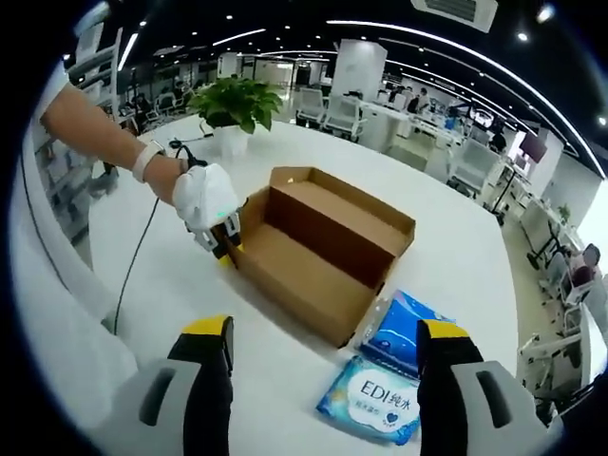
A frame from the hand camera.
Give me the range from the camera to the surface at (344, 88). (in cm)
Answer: 411.0
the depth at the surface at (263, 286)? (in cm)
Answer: 30.6
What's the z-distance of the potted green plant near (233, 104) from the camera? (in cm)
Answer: 54.4
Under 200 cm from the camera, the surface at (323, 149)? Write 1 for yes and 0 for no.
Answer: 1
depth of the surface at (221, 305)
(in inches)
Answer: 11.6
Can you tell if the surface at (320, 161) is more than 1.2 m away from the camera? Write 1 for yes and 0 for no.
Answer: 0
